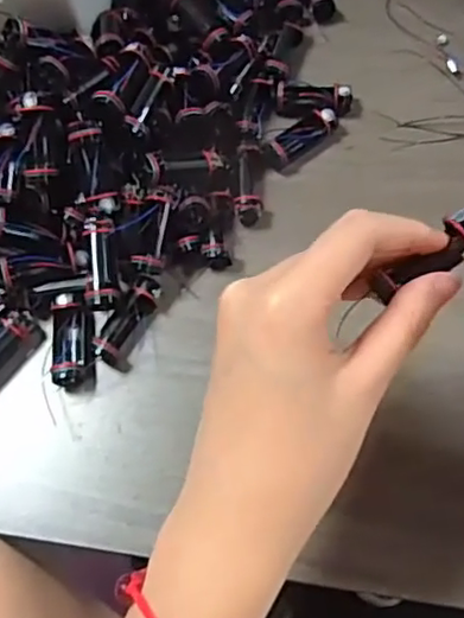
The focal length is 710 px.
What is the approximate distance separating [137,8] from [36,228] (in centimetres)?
16.0

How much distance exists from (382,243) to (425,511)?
158 mm

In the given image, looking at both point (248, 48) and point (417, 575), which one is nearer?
point (417, 575)

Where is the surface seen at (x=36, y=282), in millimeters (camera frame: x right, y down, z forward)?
(-105, -15, 392)

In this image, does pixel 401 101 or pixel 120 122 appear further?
pixel 401 101

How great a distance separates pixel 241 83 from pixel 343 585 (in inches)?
11.32

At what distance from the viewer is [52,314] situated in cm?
39.1

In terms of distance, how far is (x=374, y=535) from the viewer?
0.339 m

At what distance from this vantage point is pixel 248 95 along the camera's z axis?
431mm

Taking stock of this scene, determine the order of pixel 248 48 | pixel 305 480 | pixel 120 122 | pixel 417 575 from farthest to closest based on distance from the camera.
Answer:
pixel 248 48, pixel 120 122, pixel 417 575, pixel 305 480

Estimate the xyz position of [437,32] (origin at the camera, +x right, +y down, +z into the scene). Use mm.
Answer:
(135, -181, 443)

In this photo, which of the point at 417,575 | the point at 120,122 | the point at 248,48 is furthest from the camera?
the point at 248,48

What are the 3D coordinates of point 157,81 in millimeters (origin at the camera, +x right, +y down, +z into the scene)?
(-42, -128, 392)

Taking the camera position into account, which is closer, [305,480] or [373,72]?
[305,480]

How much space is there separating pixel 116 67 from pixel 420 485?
27.6 cm

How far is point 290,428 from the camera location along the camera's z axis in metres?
0.238

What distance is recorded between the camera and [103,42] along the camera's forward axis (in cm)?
40.4

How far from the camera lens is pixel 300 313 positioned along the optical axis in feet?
0.780

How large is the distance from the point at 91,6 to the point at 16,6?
49 millimetres

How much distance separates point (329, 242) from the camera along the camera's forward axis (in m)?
0.242

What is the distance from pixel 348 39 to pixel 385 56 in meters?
0.028

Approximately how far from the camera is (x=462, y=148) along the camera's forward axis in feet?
1.341

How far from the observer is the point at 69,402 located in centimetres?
38.5
